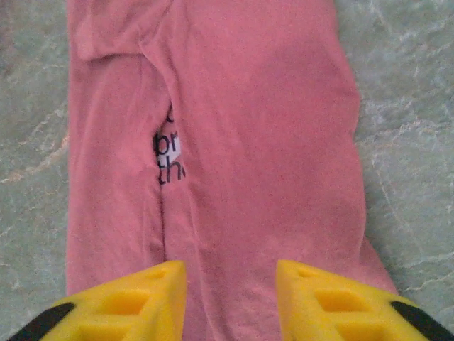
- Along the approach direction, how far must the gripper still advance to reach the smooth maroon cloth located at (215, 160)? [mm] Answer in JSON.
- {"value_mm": 94}
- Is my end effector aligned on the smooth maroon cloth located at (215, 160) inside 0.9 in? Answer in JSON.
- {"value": true}
